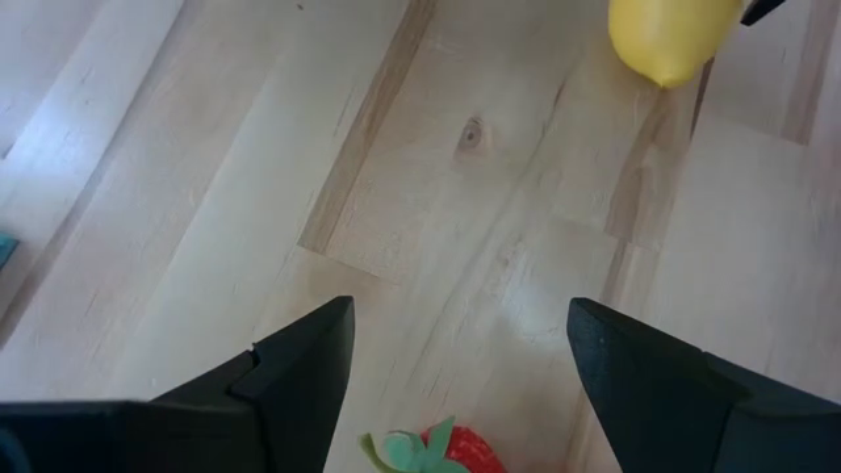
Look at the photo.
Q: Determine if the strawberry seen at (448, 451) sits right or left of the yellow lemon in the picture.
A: left
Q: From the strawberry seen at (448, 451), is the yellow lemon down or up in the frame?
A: up
